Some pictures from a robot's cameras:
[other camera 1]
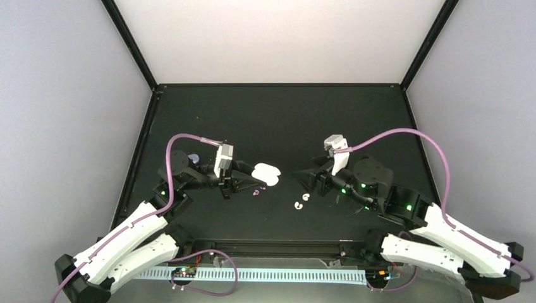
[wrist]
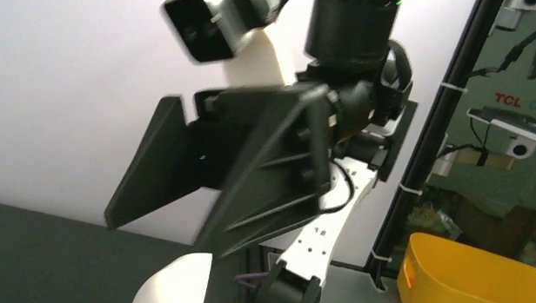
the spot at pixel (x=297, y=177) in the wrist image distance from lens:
196mm.
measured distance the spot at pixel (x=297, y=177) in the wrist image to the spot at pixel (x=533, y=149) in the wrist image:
805mm.
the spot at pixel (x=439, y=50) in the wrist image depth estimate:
718mm.
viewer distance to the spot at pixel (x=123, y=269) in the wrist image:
617mm.
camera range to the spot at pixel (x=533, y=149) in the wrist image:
813mm.
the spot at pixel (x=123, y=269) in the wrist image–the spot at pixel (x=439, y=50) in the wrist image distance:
677mm.
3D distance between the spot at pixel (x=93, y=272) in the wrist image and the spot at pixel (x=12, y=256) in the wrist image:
133mm.
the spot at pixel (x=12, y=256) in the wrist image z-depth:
569mm.
